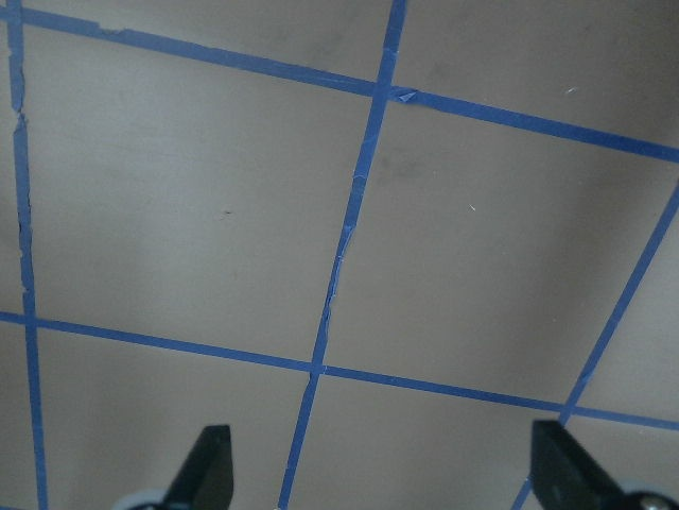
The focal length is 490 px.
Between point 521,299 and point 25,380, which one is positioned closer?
point 521,299

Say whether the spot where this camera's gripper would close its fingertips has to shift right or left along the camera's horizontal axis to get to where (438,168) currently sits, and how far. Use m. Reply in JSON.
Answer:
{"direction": "right", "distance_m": 0.059}

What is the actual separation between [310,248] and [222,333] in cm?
10.9

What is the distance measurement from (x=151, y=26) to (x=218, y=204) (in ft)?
0.41

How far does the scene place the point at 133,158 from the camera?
35.4 cm

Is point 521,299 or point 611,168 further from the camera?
point 521,299

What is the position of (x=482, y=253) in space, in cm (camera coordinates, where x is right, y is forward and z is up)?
(11.1, 38.7, 0.2)

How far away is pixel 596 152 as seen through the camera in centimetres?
35.3

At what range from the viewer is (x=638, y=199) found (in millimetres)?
368

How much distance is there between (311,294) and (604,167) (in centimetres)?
24.0

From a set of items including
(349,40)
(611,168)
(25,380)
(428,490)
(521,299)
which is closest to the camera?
(349,40)

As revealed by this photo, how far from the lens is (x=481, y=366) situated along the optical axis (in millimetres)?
432

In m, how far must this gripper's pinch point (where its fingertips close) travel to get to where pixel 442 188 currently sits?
0.24

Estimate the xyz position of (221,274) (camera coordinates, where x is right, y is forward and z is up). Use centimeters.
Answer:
(-9.6, 39.3, -1.4)

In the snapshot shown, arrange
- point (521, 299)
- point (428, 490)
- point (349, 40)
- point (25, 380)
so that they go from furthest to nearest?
point (428, 490)
point (25, 380)
point (521, 299)
point (349, 40)

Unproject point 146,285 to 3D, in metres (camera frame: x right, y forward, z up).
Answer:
(-0.156, 0.397, -0.023)

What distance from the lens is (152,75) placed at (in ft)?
1.08

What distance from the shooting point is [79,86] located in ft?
1.09

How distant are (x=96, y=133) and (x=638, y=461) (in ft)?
1.85

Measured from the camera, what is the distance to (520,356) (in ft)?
1.40

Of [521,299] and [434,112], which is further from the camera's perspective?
[521,299]

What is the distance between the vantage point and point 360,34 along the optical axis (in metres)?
0.32

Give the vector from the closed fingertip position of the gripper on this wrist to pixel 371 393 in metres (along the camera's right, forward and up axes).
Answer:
(0.015, 0.284, -0.066)

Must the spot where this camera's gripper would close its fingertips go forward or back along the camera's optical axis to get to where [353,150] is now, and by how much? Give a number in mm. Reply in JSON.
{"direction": "forward", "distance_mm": 192}

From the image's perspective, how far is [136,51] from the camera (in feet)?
1.06

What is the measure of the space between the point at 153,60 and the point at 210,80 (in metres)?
0.04

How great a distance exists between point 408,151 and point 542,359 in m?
0.22
